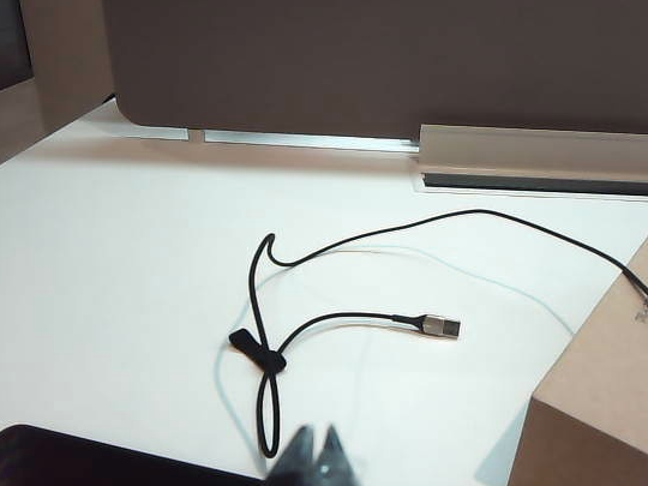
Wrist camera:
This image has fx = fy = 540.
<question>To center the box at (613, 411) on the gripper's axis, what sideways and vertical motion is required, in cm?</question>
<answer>12.0 right and 11.7 down</answer>
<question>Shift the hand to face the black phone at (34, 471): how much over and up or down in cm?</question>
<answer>16.1 left and 15.9 down</answer>
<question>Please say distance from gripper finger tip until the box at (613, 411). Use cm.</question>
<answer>20.5</answer>
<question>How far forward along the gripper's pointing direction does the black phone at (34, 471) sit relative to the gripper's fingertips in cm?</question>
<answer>11.4</answer>
